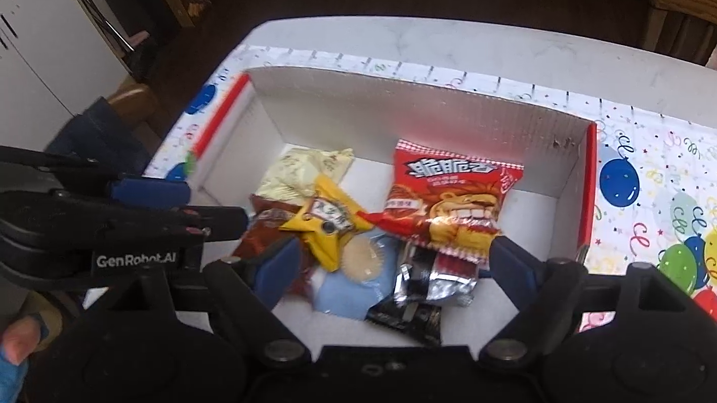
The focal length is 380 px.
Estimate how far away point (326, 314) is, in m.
0.28
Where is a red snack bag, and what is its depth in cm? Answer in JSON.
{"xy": [445, 198], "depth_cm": 22.8}
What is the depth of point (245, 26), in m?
1.81
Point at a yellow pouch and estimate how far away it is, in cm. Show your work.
Position in the image: (327, 219)
Endpoints: (307, 244), (349, 197)
Size in the image = √((349 - 307)² + (244 - 197)²) = 63 px
True size ≈ 4.9 cm
Distance = focal length × true size / size in the image = 380 × 4.9 / 63 = 29.6 cm
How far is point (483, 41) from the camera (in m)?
0.43
